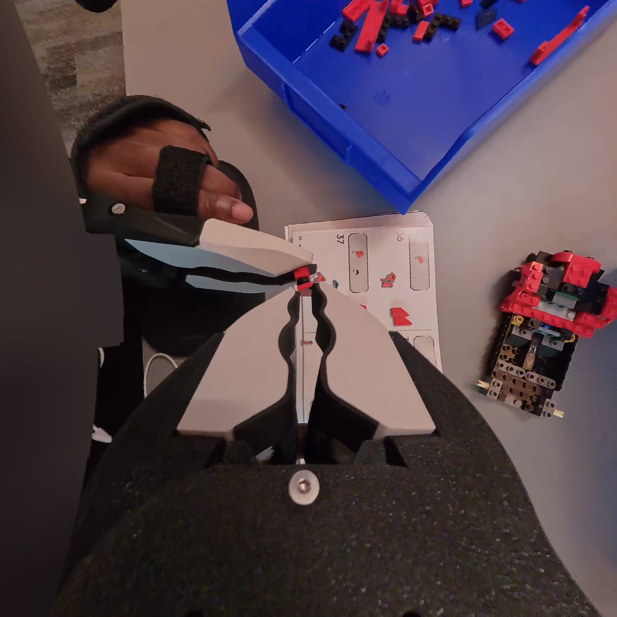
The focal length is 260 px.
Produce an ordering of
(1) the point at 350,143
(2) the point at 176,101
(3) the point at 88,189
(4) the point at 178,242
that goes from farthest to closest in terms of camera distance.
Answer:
(2) the point at 176,101
(1) the point at 350,143
(3) the point at 88,189
(4) the point at 178,242

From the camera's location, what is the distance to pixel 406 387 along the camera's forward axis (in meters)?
0.074

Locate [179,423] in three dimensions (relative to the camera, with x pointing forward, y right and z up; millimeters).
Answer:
(65, -33, -29)

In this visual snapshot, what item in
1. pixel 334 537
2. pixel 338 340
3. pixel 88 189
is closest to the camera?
pixel 334 537

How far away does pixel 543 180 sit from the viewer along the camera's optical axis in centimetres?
22.7

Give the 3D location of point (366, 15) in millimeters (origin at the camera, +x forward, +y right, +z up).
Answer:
(249, 56, 282)

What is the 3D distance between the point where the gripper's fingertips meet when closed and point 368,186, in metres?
0.155

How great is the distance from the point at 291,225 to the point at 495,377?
22.3 cm

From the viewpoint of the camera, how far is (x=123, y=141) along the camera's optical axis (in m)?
0.143

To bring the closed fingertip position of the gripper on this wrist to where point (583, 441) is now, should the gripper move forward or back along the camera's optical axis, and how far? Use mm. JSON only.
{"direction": "forward", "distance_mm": 70}

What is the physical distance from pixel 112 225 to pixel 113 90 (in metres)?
1.490

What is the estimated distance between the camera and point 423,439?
0.202ft

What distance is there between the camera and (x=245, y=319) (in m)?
0.101

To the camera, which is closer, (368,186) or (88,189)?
(88,189)

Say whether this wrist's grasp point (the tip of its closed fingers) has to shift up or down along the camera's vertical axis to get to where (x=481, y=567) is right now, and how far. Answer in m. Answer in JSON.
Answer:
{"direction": "down", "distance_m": 0.050}

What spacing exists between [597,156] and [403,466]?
327mm

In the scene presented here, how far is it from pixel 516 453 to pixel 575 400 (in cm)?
6.6

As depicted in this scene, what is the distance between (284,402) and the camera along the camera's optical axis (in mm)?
70

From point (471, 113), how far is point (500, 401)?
0.834 feet

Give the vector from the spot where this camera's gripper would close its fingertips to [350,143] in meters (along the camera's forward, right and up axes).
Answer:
(0.047, 0.032, 0.112)

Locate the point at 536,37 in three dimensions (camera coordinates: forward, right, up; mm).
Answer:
(226, 199, 237)

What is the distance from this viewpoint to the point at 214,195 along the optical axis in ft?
0.457

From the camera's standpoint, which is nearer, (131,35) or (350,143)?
(350,143)

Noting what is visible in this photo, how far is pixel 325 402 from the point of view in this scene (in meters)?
0.071

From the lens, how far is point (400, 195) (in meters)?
0.188

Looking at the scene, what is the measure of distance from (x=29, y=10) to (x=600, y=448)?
7.439 feet

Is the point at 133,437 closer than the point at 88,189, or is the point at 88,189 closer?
the point at 133,437
